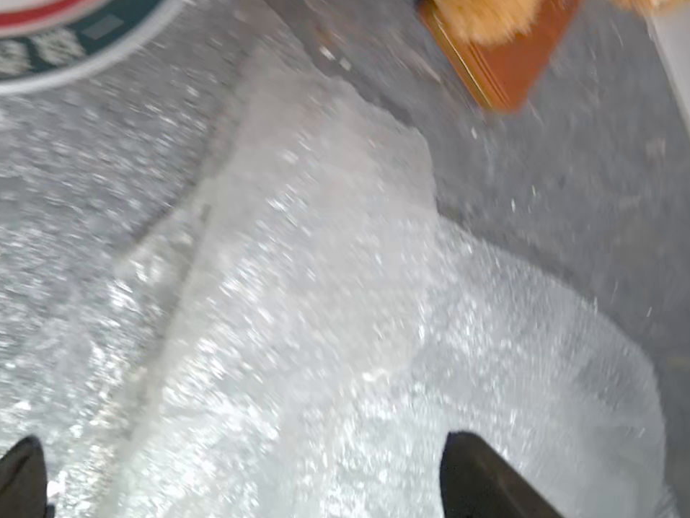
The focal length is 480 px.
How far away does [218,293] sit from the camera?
0.817 ft

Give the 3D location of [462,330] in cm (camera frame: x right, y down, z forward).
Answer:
(7.9, 4.6, 37.8)

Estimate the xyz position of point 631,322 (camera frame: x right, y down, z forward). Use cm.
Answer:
(26.3, 5.2, 53.6)

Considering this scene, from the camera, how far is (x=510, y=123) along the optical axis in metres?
0.375

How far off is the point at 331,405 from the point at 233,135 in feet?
0.548

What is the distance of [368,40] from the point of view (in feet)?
0.925

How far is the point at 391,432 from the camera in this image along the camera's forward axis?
350 millimetres

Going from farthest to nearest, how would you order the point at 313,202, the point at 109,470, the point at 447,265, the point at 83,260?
the point at 447,265 → the point at 313,202 → the point at 109,470 → the point at 83,260

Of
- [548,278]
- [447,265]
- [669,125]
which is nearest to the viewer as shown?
[447,265]

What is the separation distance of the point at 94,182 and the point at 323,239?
13.3 cm

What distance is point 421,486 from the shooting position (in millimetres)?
379

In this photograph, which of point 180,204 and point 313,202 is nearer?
point 180,204

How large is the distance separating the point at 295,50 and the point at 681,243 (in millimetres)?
496

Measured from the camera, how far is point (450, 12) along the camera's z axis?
27.3cm

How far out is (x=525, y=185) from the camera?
0.398 meters

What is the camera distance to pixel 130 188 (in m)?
0.210

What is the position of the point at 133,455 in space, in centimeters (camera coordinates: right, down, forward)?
(-10.7, 9.2, 23.7)

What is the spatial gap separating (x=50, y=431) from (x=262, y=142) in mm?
166

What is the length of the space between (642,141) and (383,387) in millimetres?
341

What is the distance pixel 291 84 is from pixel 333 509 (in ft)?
0.814

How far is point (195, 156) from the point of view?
0.227m

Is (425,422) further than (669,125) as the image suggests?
No
